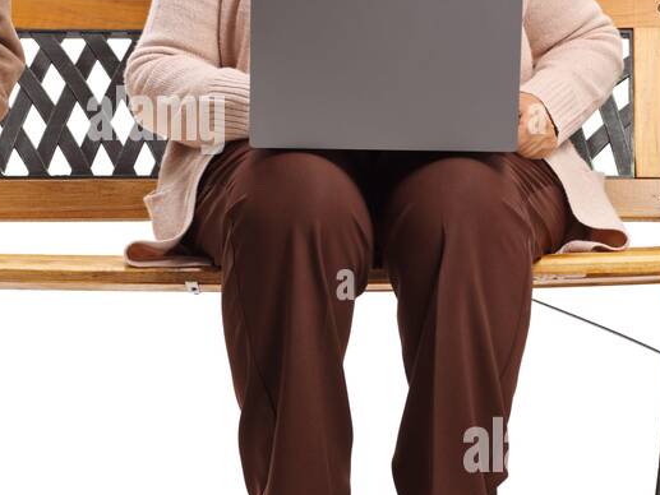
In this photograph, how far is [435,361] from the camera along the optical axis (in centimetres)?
393

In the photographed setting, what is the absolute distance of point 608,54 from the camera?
4371 mm

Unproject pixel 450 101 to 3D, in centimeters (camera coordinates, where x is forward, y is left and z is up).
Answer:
(397, -19, 23)

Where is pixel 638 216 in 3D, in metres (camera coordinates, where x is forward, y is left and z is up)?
(4.82, -0.58, 0.06)

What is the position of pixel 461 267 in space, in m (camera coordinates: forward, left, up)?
(3.93, -0.20, -0.03)

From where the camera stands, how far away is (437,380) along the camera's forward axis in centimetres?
393

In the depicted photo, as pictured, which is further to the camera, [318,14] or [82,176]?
[82,176]

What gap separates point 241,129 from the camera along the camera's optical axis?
4.13 m

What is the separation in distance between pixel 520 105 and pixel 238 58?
1.59ft

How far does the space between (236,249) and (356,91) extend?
1.01 feet

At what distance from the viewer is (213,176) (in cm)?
416

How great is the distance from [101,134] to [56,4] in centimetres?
26

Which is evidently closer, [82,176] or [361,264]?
[361,264]

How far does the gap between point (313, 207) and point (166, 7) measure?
1.84ft

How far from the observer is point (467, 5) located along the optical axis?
3.94 metres

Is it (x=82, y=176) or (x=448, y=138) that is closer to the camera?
(x=448, y=138)

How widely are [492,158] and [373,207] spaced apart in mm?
226

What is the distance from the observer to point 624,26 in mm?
4821

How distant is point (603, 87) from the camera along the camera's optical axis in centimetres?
432

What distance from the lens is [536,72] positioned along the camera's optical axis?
4332 millimetres

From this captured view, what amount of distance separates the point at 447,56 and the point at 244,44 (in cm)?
44
